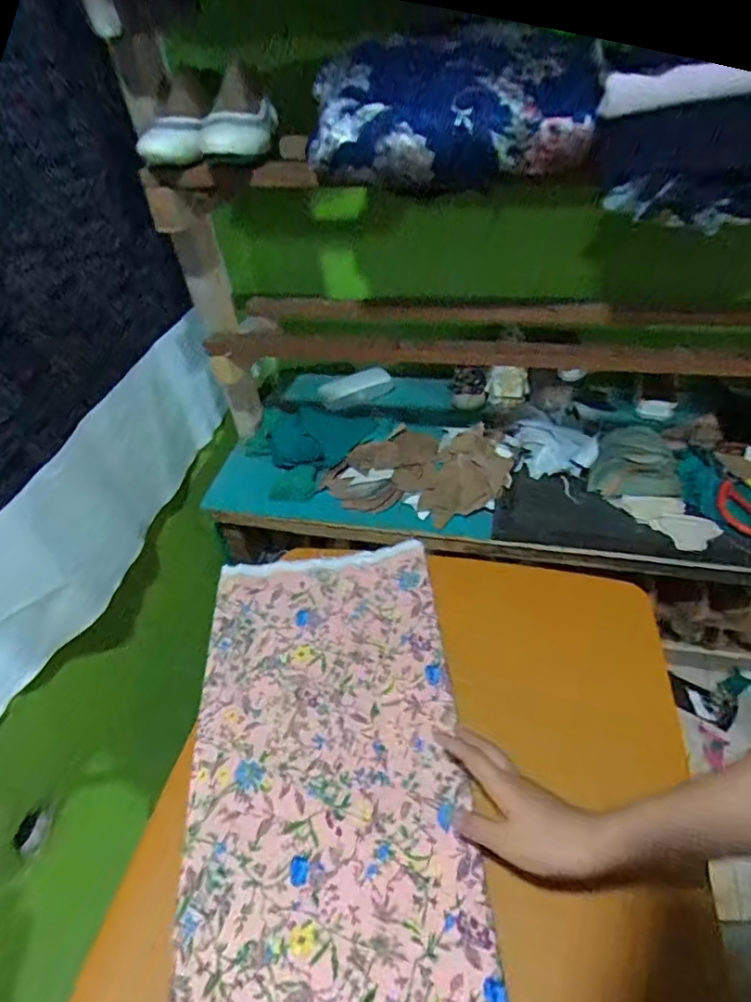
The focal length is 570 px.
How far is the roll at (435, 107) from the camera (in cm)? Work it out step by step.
Edges: (313, 92), (603, 92)
Physical span ~ 33.7 cm
Span in the image = 603 - 313 = 290 px
Depth = focal length * physical span / span in the image = 570 * 33.7 / 290 = 66.2 cm
